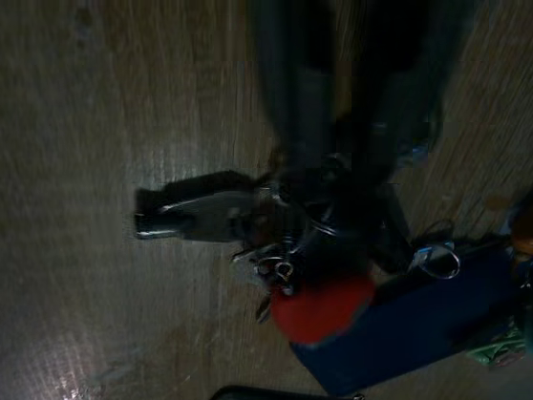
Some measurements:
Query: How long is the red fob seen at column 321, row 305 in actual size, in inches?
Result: 1.5in, roughly.
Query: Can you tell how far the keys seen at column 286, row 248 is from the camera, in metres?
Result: Estimated at 0.127m.
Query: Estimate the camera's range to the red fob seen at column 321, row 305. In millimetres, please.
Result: Roughly 135mm.
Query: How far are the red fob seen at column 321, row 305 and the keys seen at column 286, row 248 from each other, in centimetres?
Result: I get 2.5cm.
